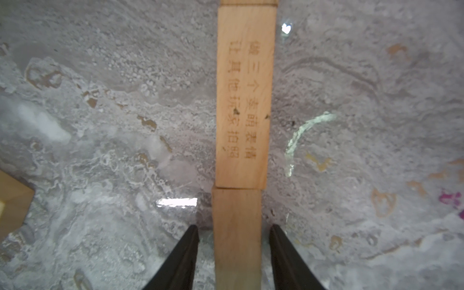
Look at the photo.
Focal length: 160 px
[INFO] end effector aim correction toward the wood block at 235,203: right: 1 mm and up: 26 mm
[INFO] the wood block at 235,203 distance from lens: 81 mm
